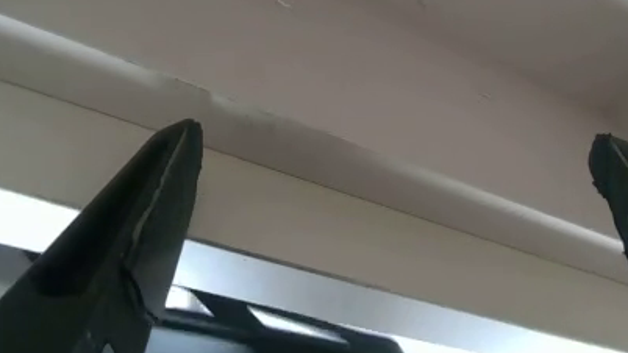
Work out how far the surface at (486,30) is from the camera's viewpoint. 270 mm
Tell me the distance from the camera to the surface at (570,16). 261 mm
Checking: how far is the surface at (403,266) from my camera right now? 160 mm
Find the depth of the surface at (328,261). 154 mm
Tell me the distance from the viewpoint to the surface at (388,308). 159 mm
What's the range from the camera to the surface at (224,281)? 146 mm
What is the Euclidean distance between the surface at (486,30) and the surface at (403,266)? 168 mm
